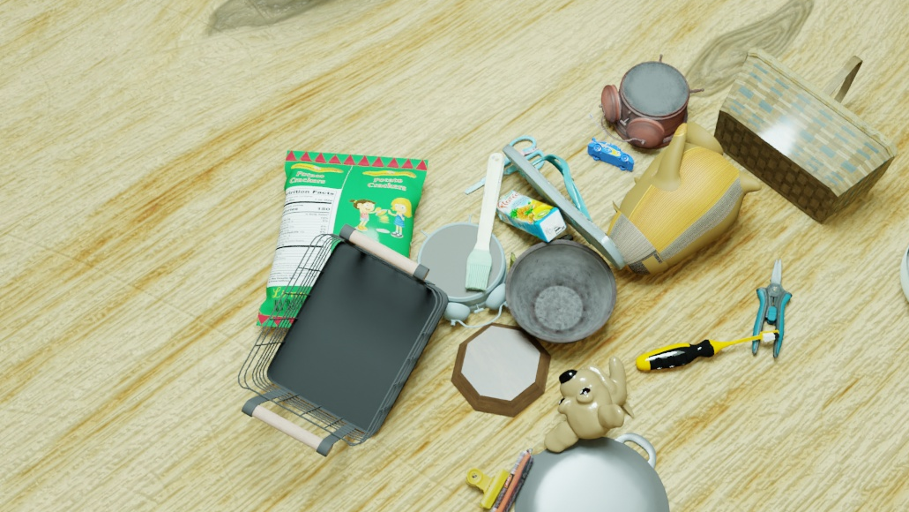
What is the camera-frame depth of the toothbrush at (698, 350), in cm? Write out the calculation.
Edge pixels: (635, 364), (778, 332)
Real size across the line of sight ≈ 19.5 cm
Size in pixels = sqrt((778 - 635)^2 + (364 - 332)^2) = 147 px
Focal length ≈ 810 px
Depth = focal length * real size / size in pixels = 810 * 19.5 / 147 = 107.4 cm
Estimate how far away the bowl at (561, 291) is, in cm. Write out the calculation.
Edge pixels: (505, 291), (617, 291)
Real size across the line of sight ≈ 14.9 cm
Size in pixels = 617 - 505 = 112 px
Depth = focal length * real size / size in pixels = 810 * 14.9 / 112 = 107.8 cm
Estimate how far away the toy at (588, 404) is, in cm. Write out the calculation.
Edge pixels: (543, 441), (633, 415)
Real size across the line of sight ≈ 11.7 cm
Size in pixels = sqrt((633 - 543)^2 + (441 - 415)^2) = 94 px
Depth = focal length * real size / size in pixels = 810 * 11.7 / 94 = 100.8 cm
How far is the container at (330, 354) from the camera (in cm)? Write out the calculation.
Edge pixels: (390, 249), (289, 435)
Real size across the line of sight ≈ 25.3 cm
Size in pixels = sqrt((390 - 289)^2 + (435 - 249)^2) = 212 px
Depth = focal length * real size / size in pixels = 810 * 25.3 / 212 = 96.7 cm
